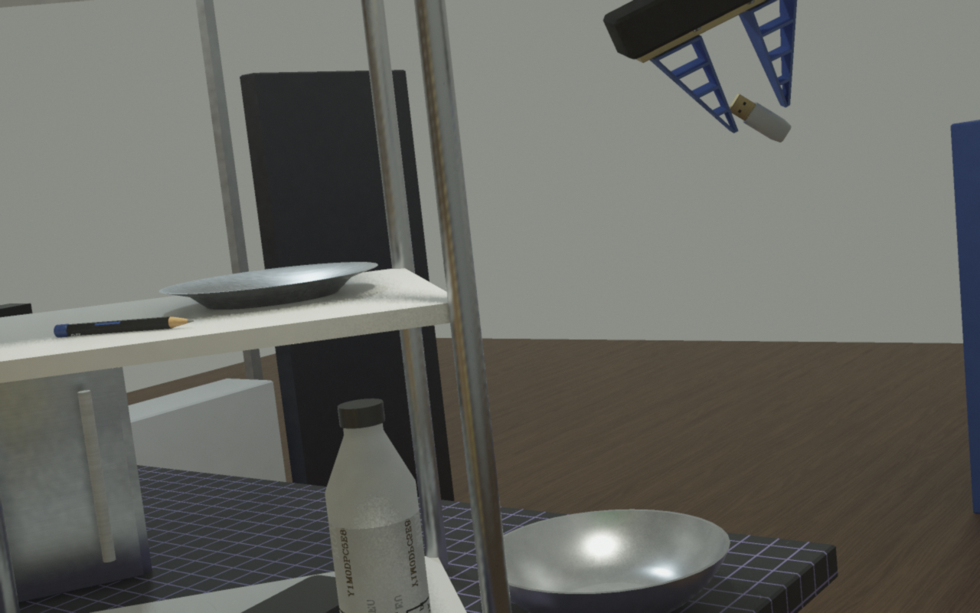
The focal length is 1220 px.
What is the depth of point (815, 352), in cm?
512.2
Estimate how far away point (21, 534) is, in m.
1.083
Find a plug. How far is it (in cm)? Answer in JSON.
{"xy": [760, 118], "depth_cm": 73.9}
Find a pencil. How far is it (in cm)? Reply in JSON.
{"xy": [119, 326], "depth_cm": 77.5}
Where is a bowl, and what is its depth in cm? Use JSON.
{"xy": [612, 562], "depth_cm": 99.7}
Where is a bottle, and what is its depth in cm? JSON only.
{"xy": [374, 519], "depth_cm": 78.3}
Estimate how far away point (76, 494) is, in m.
1.099
